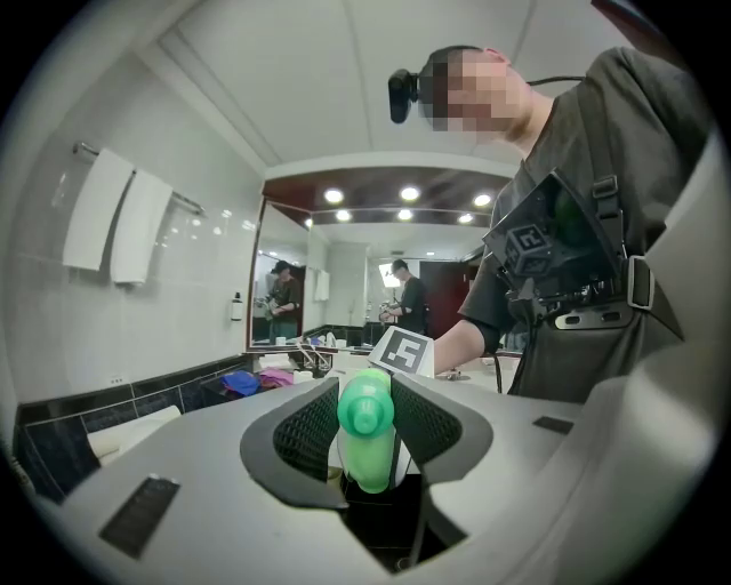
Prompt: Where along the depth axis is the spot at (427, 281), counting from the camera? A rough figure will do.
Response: 237cm.

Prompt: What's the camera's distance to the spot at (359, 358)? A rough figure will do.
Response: 109cm.

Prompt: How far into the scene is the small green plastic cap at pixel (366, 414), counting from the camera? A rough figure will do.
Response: 8cm.

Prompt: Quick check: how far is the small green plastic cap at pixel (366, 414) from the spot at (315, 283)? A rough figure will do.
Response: 213cm.

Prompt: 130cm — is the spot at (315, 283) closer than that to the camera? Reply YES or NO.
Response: NO.

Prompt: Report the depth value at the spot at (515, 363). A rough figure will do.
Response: 96cm.

